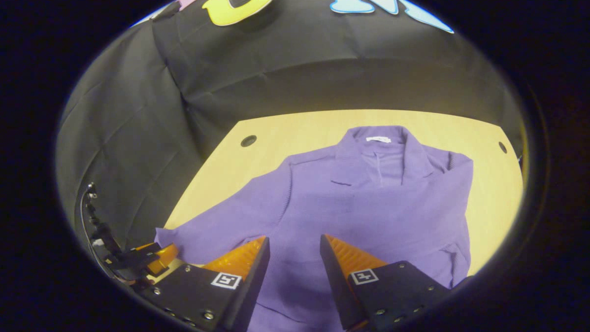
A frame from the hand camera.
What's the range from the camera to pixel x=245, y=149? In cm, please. 44.3
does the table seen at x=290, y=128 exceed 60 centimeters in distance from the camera no
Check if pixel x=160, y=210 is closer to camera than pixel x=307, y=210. no
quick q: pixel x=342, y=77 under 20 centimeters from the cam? no
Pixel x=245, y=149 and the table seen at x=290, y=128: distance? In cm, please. 15.0
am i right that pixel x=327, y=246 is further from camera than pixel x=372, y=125 no
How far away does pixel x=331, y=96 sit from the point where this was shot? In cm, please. 42.0
